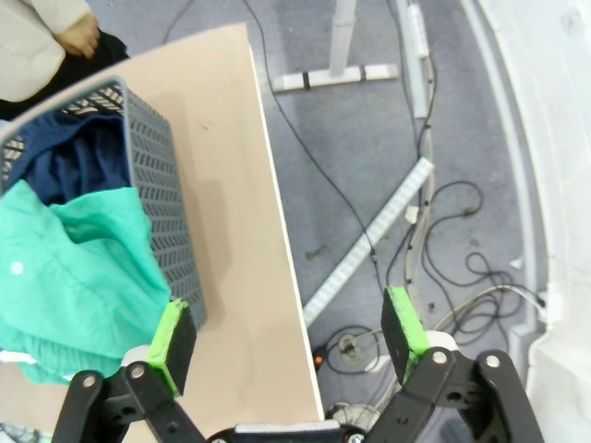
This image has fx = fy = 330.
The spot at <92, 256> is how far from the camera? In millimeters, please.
Around 219 mm.
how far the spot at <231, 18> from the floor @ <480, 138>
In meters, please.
Around 1.192 m.
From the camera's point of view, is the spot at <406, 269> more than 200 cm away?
Nope.
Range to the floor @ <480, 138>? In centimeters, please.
Around 122.4 cm.
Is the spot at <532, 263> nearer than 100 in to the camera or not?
Yep.
